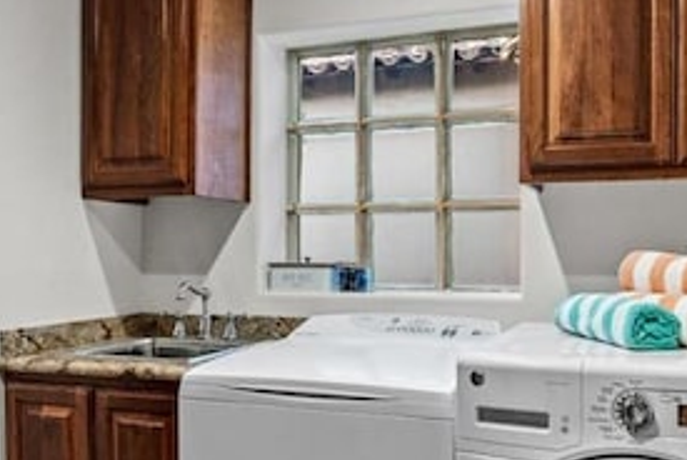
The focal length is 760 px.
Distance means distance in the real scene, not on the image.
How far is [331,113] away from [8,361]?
140 centimetres

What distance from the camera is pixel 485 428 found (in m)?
1.52

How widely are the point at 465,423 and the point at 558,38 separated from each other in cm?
109

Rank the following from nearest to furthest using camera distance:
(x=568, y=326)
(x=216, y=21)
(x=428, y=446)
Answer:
(x=428, y=446) → (x=568, y=326) → (x=216, y=21)

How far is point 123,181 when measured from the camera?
262 cm

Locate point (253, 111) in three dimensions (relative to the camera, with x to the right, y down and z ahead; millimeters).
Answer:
(-321, -434, 2815)

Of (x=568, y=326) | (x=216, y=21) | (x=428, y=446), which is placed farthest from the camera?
(x=216, y=21)

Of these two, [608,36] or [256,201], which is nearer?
[608,36]

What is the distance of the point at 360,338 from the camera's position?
7.85 ft

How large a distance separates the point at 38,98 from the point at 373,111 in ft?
3.77

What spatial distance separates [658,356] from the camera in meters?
1.51

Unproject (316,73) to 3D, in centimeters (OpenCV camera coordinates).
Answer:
(-10, -60, 296)

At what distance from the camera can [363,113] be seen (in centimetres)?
286

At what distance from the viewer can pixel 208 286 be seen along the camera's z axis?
2854 millimetres

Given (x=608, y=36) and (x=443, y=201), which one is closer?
(x=608, y=36)

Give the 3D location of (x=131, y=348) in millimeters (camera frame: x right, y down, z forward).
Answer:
(-738, 420, 2707)

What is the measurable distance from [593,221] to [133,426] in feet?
4.90

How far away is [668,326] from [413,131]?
4.61ft

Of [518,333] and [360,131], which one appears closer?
[518,333]

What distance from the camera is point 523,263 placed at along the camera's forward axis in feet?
7.84

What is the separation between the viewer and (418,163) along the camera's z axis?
2.79 meters

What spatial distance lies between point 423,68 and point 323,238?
0.74 meters

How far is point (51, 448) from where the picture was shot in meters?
2.28
